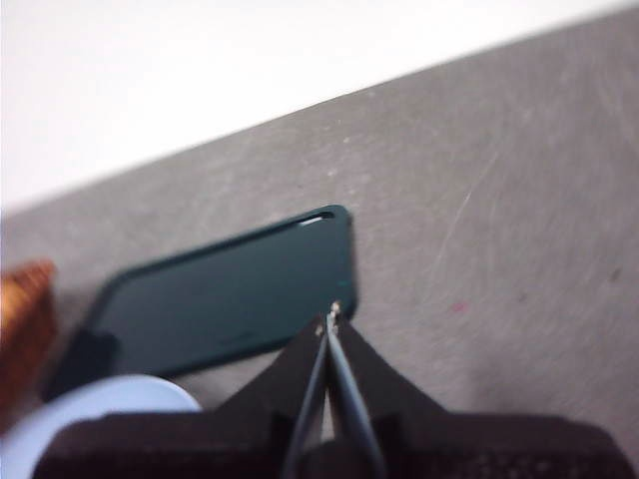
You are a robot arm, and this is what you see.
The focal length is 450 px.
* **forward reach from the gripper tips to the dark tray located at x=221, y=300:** 22.3cm
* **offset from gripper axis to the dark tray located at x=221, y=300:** left by 8.8cm, then down by 11.0cm
